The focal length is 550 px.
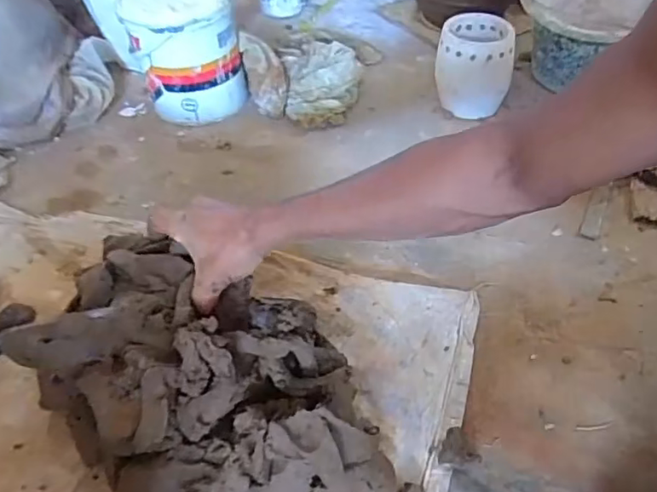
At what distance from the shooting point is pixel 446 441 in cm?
56.7

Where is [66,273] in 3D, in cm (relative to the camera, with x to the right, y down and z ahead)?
(-33.4, 3.6, 77.6)

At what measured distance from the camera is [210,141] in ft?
3.20

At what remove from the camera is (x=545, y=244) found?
0.73m

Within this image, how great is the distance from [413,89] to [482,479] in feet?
2.39

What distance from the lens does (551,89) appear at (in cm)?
100.1

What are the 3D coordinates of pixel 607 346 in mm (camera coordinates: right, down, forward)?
(339, 124, 628)

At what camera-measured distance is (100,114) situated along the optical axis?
1.05 meters

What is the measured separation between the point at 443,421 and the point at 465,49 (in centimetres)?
59.9

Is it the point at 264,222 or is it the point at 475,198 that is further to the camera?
the point at 264,222

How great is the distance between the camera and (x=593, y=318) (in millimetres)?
657

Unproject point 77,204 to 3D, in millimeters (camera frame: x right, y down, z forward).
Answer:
(-372, -63, 898)

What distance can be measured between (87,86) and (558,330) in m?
0.92

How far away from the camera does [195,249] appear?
542 mm

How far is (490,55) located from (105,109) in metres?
0.69

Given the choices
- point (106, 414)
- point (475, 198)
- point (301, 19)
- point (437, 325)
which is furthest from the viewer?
point (301, 19)

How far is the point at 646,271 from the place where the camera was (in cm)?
69.2

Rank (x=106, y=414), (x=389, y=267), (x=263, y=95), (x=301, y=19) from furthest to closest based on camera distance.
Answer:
1. (x=301, y=19)
2. (x=263, y=95)
3. (x=389, y=267)
4. (x=106, y=414)

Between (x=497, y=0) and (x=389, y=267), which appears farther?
(x=497, y=0)

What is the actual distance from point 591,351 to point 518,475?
18.7 centimetres

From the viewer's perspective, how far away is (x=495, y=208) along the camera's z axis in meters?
0.42

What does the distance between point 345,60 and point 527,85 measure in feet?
1.18

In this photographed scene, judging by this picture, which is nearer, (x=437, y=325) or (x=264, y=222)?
(x=264, y=222)
